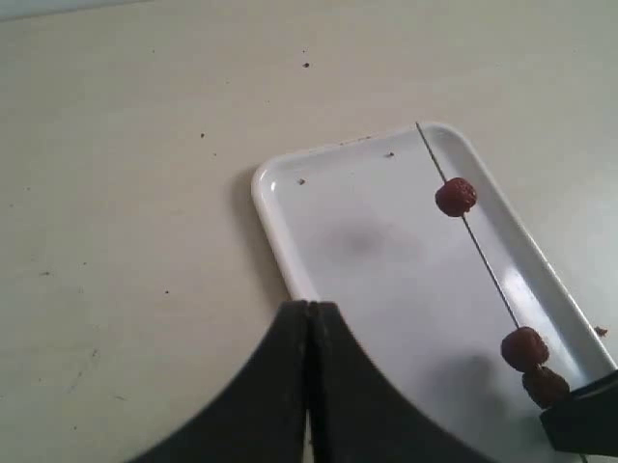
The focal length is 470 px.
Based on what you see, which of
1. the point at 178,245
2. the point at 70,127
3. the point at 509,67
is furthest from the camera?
the point at 509,67

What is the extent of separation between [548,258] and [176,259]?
0.28m

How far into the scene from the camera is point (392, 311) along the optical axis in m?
0.32

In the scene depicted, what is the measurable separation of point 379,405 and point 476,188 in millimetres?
347

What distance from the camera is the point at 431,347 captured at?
1.038ft

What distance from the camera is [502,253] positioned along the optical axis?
0.37 m

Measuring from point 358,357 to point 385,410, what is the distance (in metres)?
0.02

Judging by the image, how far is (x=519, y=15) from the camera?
1.738 feet

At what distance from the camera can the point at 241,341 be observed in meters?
0.30

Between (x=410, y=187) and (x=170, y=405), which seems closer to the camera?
(x=170, y=405)

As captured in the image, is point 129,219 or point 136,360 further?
point 129,219

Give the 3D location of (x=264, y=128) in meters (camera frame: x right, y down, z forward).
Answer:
(-0.035, -0.066, 0.384)

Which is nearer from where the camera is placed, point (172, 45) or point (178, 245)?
point (178, 245)

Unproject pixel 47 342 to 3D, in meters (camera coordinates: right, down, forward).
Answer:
(-0.149, 0.077, 0.276)

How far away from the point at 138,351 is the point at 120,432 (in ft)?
0.14

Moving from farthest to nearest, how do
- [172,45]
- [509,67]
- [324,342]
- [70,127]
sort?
[509,67] > [172,45] > [70,127] > [324,342]

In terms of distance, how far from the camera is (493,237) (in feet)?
1.22

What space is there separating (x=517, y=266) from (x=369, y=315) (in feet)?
0.42

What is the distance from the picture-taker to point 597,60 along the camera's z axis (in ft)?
1.69

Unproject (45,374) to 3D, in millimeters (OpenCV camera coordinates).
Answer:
(-146, 92, 267)

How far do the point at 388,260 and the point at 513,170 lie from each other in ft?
0.51

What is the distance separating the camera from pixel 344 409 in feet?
0.23

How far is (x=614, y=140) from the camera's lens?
456 mm
